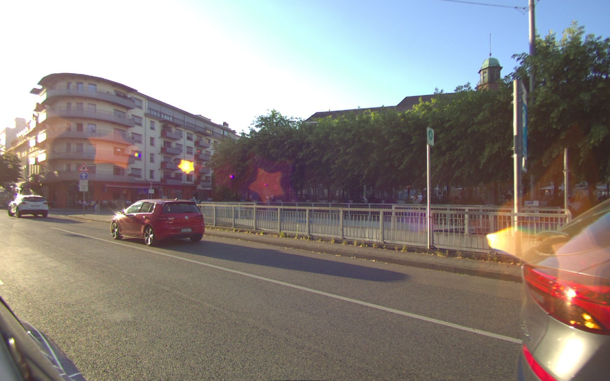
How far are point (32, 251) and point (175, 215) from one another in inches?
156

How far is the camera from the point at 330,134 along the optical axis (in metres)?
24.4

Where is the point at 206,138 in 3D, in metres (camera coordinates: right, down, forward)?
(-21.12, -11.05, 71.39)

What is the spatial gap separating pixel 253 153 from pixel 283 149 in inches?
113

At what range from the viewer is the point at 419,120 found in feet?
65.6

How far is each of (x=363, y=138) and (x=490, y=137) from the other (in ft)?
25.2

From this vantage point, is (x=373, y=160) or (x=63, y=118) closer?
(x=373, y=160)

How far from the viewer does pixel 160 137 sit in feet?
188

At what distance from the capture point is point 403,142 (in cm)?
1987

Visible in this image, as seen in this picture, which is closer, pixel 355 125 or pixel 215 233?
pixel 215 233

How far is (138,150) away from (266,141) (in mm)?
34489

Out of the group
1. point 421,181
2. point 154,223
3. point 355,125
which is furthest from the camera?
point 355,125

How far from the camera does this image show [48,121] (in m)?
44.9

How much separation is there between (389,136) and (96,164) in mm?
43122

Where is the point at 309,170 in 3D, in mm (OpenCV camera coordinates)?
(761, -1505, 25428)

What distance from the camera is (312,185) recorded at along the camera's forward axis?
85.7ft

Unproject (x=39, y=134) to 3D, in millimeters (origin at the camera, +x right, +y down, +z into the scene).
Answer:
(-44215, -9037, 53811)

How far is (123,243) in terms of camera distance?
10.6 m

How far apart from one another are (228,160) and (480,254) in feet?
75.2

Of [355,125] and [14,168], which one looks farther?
[14,168]

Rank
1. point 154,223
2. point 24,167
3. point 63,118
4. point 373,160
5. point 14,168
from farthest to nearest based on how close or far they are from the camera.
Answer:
point 24,167
point 14,168
point 63,118
point 373,160
point 154,223

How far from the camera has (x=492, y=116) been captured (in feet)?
51.0

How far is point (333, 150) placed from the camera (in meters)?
23.4
